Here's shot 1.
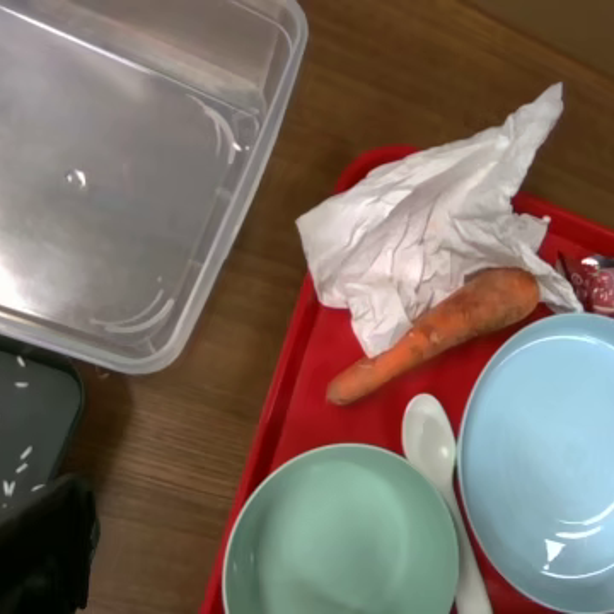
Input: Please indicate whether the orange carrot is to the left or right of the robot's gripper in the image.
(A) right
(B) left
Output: A
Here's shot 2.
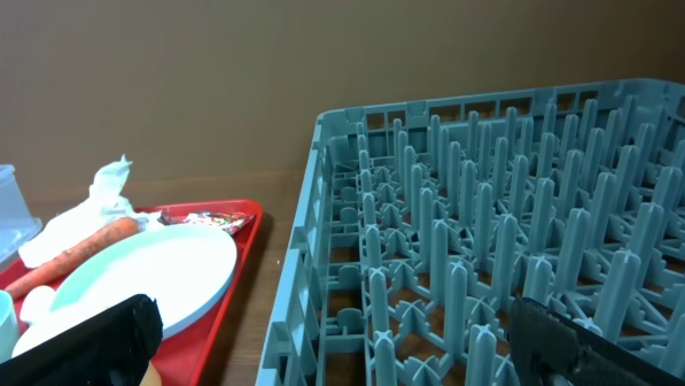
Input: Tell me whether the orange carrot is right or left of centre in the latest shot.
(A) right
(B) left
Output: B
